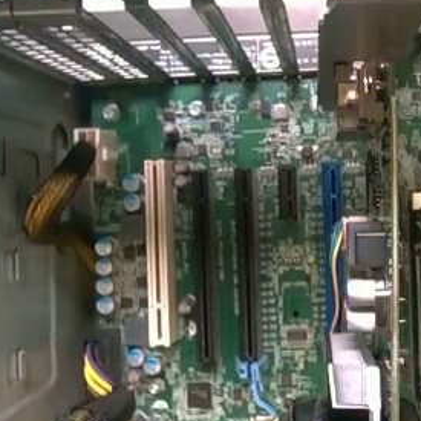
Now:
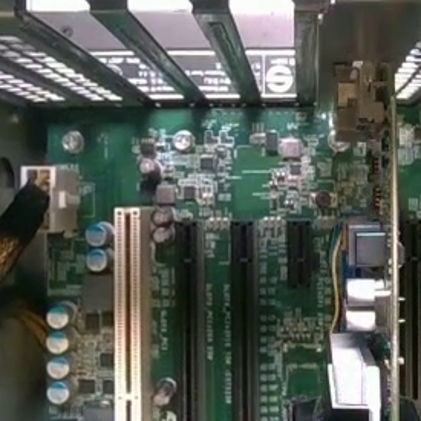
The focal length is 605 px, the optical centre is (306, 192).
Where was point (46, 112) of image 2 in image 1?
[90, 89]
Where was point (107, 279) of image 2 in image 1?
[140, 217]
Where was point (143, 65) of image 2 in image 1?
[163, 50]
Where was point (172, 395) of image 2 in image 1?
[192, 306]
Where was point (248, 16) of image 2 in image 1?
[229, 6]
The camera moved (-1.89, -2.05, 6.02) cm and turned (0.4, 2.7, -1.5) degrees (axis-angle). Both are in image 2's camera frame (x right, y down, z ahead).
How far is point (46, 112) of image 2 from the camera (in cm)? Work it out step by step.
Same point in image 1: (90, 89)
Lens distortion: small
With the camera's turn undone = (90, 89) rotated by (-0.4, -2.7, 1.5) degrees = (60, 85)
Shift in y = 85 - 112 = -27 px
Pixels from centre = 85 - 192 = -107 px
Depth = (focal length × move down - pixels from centre × move ahead) / shift = (605 × (-2.05) - (-107) × 6.02) / (-27) = (-1240.25 - (-644.14)) / (-27) = -596.11 / (-27) = 22.1 cm
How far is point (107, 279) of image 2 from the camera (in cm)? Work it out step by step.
Same point in image 1: (140, 217)
Lens distortion: small
With the camera's turn undone = (140, 217) rotated by (-0.4, -2.7, 1.5) degrees = (108, 217)
Shift in y = 217 - 279 = -62 px
Pixels from centre = 217 - 192 = 25 px
Depth = (focal length × move down - pixels from centre × move ahead) / shift = (605 × (-2.05) - 25 × 6.02) / (-62) = (-1240.25 - 150.5) / (-62) = -1390.75 / (-62) = 22.4 cm
